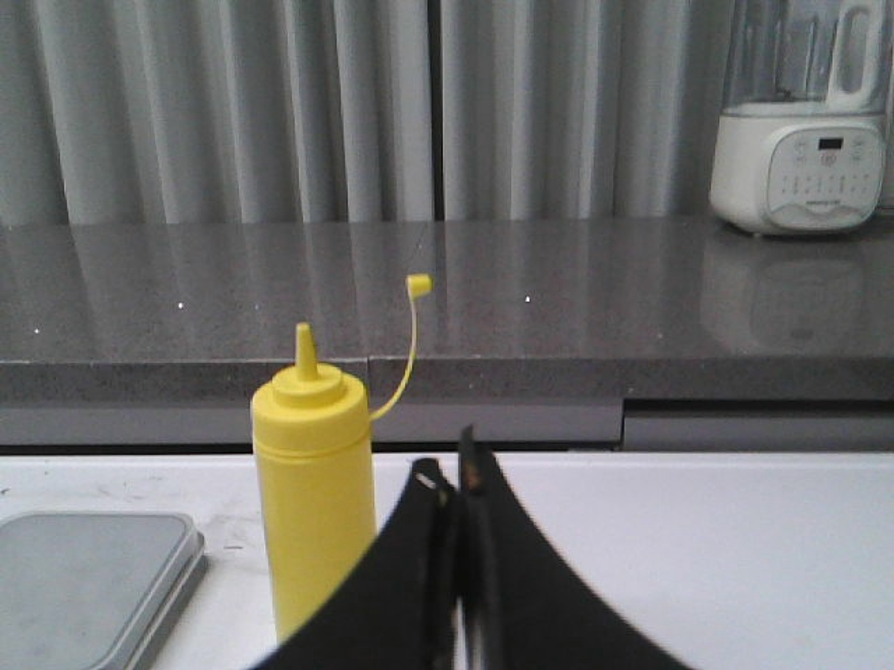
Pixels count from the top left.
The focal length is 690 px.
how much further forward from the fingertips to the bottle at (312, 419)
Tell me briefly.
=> Something like 0.208 metres.
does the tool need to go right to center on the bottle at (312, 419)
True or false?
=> False
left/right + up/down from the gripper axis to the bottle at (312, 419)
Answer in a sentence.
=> It's 0.070 metres to the left and 0.098 metres down in the gripper's frame.
